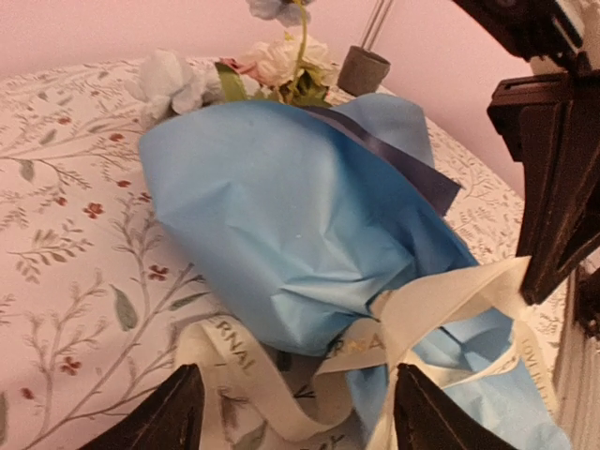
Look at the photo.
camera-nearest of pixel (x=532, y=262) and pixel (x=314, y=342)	pixel (x=532, y=262)
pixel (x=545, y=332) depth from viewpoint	11.5 in
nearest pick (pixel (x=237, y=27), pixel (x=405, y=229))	pixel (x=405, y=229)
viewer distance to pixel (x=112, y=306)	6.8 in
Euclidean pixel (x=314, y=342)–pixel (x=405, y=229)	2.9 in
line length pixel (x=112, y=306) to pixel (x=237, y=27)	22.1 in
